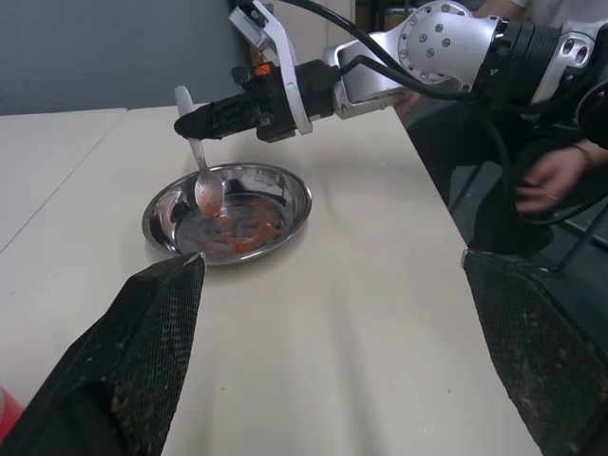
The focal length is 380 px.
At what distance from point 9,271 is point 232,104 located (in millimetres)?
235

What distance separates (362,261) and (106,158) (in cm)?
36.8

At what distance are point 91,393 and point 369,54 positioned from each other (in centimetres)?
29.1

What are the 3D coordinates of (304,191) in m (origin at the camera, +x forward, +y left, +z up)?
(0.317, 0.001, 0.034)

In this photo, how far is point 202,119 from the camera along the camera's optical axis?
0.319 metres

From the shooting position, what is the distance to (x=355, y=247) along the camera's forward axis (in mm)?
300

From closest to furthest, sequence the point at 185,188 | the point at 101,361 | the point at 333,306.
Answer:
the point at 101,361, the point at 333,306, the point at 185,188

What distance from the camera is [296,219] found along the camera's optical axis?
0.300m

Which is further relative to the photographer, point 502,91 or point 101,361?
point 502,91

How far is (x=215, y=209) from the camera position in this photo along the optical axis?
330 mm

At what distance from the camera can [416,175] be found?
383 millimetres

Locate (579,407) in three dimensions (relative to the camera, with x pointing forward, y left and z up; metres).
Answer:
(0.061, -0.044, -0.028)

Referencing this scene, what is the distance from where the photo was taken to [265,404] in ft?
0.678

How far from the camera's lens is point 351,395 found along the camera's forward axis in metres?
0.208

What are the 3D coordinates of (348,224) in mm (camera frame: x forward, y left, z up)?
(322, -36, 6)

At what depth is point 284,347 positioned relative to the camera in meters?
0.235

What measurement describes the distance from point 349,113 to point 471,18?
11.2cm

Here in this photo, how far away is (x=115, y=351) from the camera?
59 mm

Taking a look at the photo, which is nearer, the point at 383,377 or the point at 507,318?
the point at 507,318

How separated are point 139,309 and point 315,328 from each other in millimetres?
189

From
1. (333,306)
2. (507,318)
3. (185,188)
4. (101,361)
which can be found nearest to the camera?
(101,361)

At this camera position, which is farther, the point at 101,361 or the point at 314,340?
the point at 314,340

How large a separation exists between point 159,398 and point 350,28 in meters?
0.276
